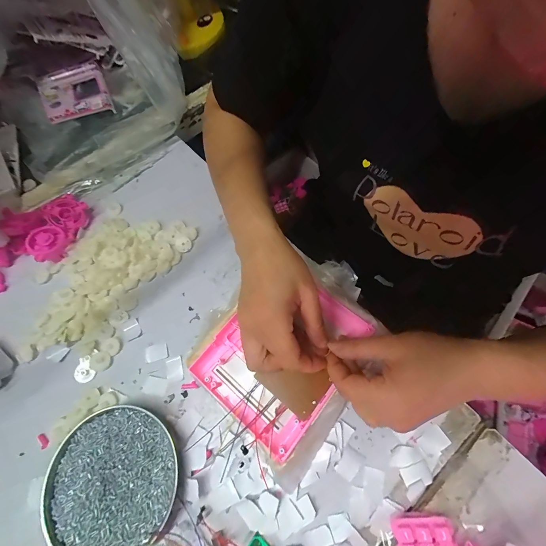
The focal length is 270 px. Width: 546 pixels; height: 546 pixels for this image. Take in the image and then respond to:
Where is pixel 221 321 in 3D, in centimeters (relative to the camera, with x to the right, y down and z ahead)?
(-6.0, 5.6, 31.6)

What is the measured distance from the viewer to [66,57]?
0.56 meters

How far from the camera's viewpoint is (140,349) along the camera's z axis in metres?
0.34

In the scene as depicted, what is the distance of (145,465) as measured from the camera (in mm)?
287

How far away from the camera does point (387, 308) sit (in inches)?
15.19

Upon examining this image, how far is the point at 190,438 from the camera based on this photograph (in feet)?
0.99

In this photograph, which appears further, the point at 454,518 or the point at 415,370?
the point at 454,518

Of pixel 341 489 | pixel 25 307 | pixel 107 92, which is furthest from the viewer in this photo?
pixel 107 92

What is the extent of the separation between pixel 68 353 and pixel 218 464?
0.23 metres

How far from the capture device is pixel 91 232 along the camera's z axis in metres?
0.41

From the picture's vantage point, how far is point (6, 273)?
15.56 inches

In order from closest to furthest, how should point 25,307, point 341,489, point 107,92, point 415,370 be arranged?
1. point 415,370
2. point 341,489
3. point 25,307
4. point 107,92

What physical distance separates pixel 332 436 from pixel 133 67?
63.6 cm

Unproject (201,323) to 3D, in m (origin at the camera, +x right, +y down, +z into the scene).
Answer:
(-0.094, 0.066, 0.354)

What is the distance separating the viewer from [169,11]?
20.44 inches

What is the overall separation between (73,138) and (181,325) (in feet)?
1.39

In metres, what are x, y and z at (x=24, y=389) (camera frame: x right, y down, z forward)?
(-0.312, 0.146, 0.341)

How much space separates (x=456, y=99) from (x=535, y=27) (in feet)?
0.17

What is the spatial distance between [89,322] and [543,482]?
1.727 feet

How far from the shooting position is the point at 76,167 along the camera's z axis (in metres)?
0.44

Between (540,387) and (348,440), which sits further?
(348,440)

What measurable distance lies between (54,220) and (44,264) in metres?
0.07

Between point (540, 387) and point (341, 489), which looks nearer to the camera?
point (540, 387)
